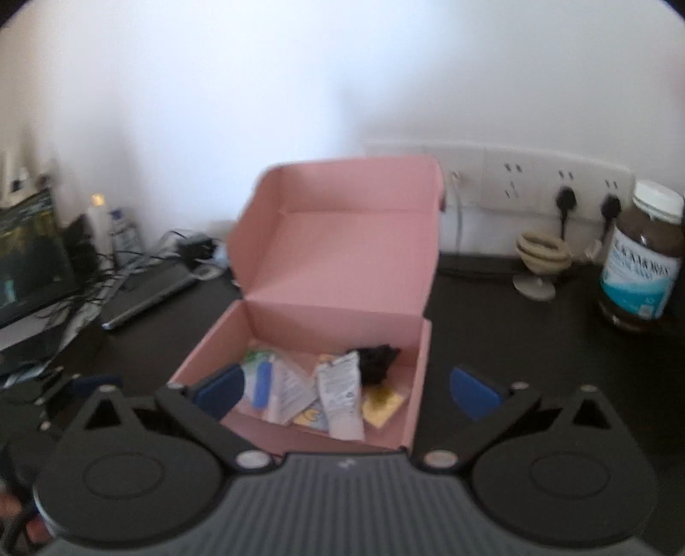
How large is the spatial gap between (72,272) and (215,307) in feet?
1.445

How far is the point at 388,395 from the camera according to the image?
0.248 meters

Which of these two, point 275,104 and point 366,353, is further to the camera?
point 275,104

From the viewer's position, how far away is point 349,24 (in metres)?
0.326

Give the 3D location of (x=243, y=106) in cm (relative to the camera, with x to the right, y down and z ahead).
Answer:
(-16.3, -29.8, 43.0)

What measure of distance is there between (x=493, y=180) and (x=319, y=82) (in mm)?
286

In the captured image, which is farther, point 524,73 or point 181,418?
point 524,73

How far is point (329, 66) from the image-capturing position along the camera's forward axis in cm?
37.0

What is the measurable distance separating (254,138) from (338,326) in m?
0.362

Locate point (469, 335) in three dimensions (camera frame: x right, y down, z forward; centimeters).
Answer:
(12.7, 4.5, 30.6)

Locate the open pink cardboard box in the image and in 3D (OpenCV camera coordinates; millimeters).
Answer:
(418,382), at (46, 57, 191)

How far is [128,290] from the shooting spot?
1.458ft

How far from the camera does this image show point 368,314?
25.8 cm

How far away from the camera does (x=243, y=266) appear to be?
0.286m

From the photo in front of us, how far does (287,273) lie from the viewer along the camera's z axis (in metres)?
0.298

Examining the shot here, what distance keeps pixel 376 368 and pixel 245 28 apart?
1.704 ft

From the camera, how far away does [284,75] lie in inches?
15.31

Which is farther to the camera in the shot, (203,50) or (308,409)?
(203,50)

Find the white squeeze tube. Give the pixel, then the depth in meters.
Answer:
(340,393), 0.233 meters
